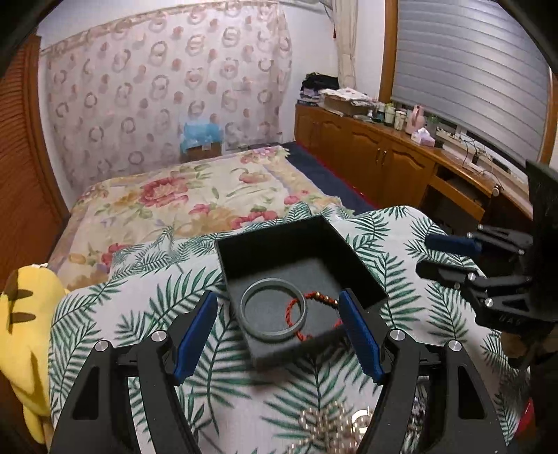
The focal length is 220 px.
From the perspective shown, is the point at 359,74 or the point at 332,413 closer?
the point at 332,413

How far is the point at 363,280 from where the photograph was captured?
0.20 m

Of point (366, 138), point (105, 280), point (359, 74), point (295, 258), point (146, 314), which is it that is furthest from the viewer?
point (359, 74)

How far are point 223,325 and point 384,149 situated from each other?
145.6 cm

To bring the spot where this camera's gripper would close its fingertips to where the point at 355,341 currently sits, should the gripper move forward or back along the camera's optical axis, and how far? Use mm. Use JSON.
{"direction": "back", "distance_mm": 50}

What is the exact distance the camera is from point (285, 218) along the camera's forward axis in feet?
2.25

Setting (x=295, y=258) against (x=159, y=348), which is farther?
(x=295, y=258)

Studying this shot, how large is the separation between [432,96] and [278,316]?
186.8cm

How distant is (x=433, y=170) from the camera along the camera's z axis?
0.96 m

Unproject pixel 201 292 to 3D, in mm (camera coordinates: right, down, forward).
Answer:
(-88, 62, 229)

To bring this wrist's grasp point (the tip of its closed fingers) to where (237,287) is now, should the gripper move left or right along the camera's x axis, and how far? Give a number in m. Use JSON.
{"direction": "left", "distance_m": 0.046}

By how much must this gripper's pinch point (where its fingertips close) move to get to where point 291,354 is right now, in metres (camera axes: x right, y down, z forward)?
(0.010, 0.060, 0.025)

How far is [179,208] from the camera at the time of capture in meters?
0.82

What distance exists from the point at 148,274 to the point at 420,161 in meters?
1.38

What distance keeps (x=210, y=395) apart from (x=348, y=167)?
68.03 inches

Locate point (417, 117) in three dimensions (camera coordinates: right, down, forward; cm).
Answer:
(97.2, -84.1, 109.5)

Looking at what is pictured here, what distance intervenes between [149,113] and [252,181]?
127.1 cm

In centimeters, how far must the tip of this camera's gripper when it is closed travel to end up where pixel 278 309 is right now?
9.6

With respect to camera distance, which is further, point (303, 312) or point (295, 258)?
point (295, 258)

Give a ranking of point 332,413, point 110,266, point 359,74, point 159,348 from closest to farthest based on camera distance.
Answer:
point 159,348
point 332,413
point 110,266
point 359,74

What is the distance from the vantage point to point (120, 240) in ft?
2.15

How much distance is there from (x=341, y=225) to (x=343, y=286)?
11.6cm

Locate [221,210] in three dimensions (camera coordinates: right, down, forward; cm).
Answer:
(-22.2, -10.6, 81.1)

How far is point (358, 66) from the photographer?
1451 mm

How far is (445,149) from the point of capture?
111.8 centimetres

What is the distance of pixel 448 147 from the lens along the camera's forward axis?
1.08 metres

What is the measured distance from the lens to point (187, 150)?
5.128 ft
